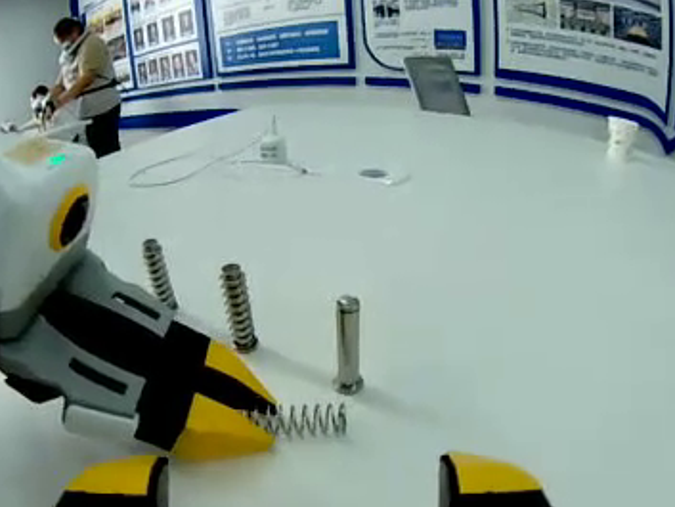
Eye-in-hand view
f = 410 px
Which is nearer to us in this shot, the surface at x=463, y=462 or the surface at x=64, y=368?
the surface at x=463, y=462

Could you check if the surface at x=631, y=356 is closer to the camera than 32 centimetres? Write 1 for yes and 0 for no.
1

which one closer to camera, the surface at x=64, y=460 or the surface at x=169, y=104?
the surface at x=64, y=460

